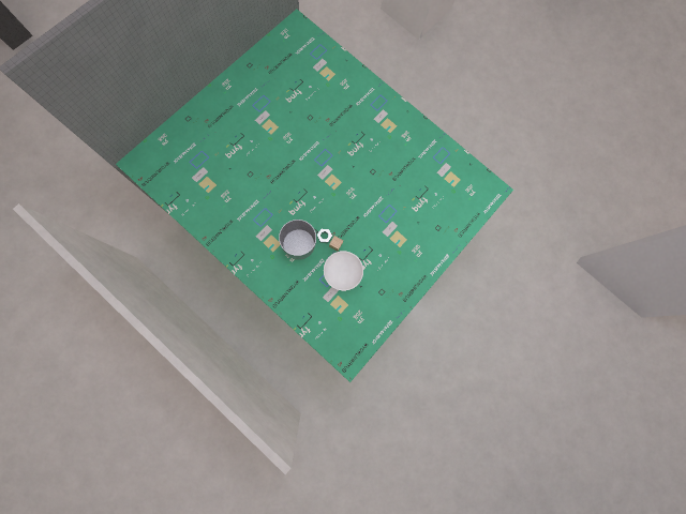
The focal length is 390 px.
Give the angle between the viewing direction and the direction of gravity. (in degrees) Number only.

12

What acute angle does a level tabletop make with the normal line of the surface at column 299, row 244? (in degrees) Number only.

90

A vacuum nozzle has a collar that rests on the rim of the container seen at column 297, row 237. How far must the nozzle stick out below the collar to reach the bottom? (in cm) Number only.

8.2

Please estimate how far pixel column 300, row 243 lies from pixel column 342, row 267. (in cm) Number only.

14.3

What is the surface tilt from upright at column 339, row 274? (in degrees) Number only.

89

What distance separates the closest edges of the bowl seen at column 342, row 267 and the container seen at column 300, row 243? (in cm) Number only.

4.7

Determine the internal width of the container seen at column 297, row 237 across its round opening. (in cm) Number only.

10.0

